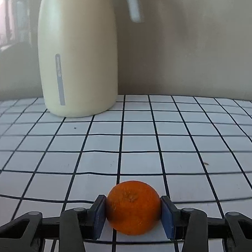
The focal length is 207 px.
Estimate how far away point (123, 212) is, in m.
0.13
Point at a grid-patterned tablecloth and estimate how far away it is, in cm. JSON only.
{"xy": [161, 142], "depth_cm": 26.3}
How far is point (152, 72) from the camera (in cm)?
40.9
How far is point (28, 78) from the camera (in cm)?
40.8
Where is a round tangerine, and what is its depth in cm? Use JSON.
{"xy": [133, 207], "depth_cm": 12.7}
